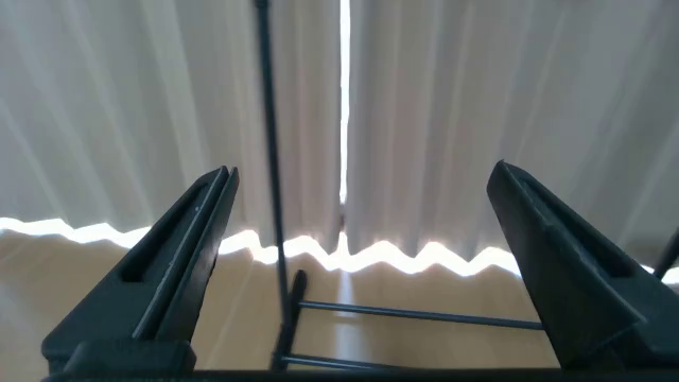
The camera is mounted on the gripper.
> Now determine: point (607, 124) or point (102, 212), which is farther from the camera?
point (102, 212)
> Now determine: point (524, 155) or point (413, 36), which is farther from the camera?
point (524, 155)
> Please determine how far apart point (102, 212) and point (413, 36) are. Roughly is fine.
around 44 inches
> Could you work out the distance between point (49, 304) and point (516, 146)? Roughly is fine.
around 52 inches
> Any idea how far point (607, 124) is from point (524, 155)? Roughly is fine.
around 7 inches
